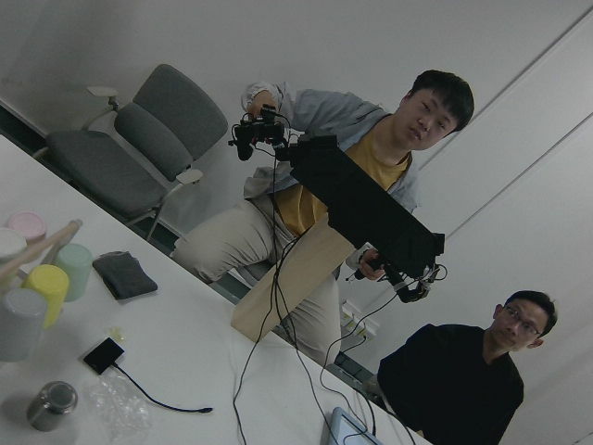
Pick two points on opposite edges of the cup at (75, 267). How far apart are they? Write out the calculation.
True size ≈ 9.4 cm
Opposite edges: (68, 243), (83, 293)
Apparent size = √((83 − 68)² + (293 − 243)²) = 52 px
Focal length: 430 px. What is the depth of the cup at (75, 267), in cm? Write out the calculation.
Depth = focal length × true size / apparent size = 430 × 9.4 / 52 = 77.7 cm
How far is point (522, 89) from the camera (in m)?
2.169
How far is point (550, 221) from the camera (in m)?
2.426
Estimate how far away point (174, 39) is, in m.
2.218
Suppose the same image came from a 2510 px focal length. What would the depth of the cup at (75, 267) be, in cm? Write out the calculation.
Depth = focal length × true size / apparent size = 2510 × 9.4 / 52 = 453.7 cm
